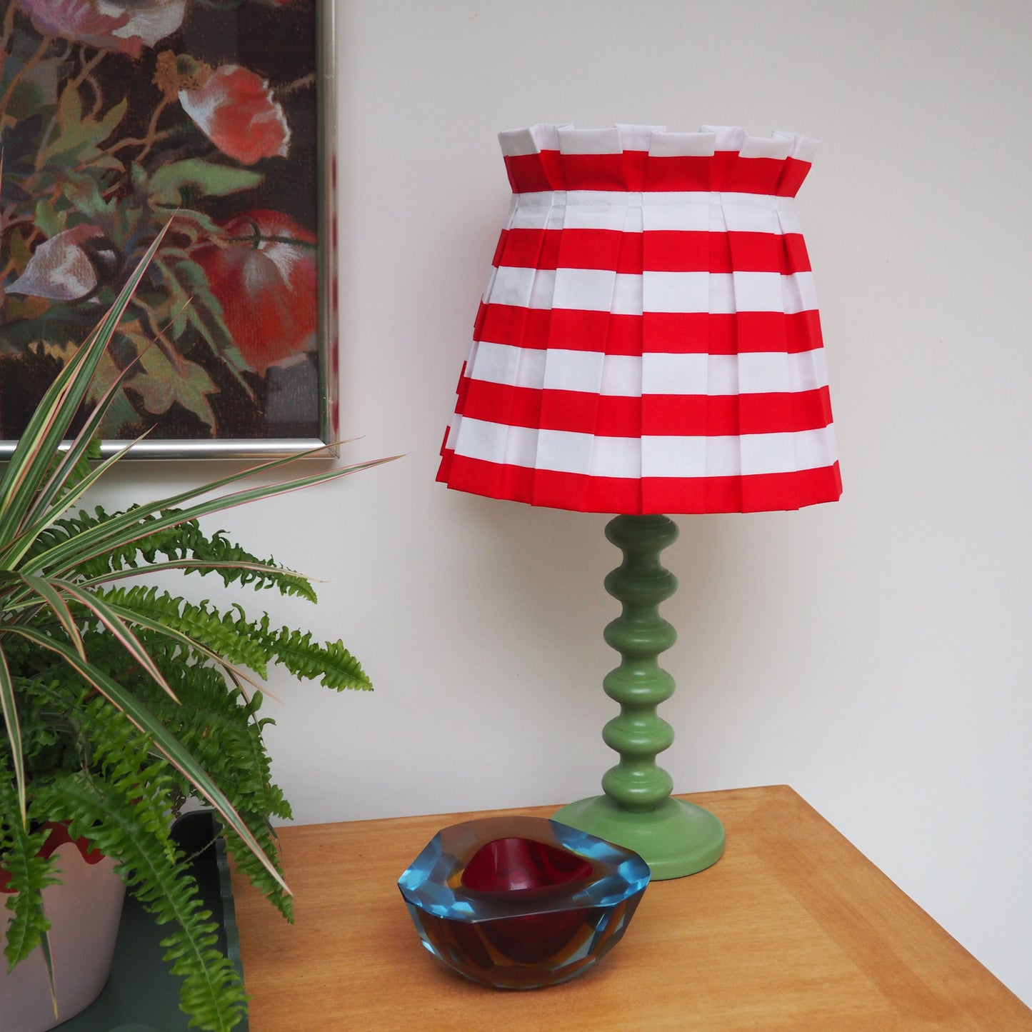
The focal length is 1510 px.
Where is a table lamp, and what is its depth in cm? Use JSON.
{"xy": [649, 393], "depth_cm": 90.0}
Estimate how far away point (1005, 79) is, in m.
1.193
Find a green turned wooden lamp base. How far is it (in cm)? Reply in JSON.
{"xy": [641, 723], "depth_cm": 106.3}
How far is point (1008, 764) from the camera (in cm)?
129.6
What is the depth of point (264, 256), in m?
1.063
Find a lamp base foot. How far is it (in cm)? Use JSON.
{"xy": [653, 833], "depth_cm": 104.5}
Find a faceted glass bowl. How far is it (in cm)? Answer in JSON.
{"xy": [521, 899], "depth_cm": 89.2}
